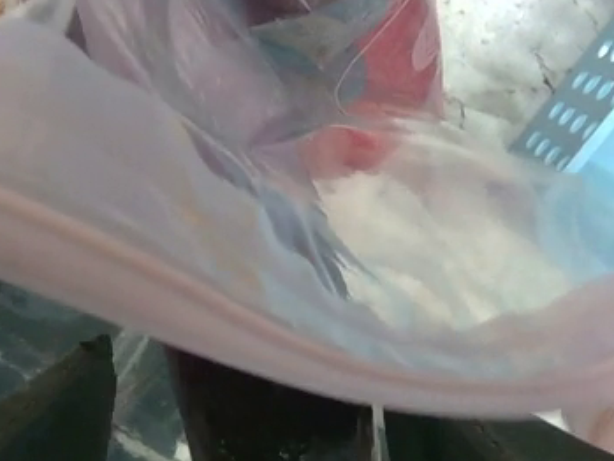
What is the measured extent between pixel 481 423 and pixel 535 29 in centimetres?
25.5

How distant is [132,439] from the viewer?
1.283 feet

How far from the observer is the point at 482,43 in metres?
0.311

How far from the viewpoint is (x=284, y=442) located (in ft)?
0.444

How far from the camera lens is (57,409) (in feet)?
0.360

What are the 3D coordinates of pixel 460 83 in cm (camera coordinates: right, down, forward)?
(6.9, -6.6, 31.8)

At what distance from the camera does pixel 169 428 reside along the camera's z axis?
15.29 inches

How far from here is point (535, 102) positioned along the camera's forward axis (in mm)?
320

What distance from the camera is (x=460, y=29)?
30.9 cm

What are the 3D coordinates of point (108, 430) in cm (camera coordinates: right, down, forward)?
(-4.2, 4.2, 14.1)

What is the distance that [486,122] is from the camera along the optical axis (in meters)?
0.323

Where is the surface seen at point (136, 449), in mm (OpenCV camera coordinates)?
(-100, 128, 393)

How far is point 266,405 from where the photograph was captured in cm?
13.3
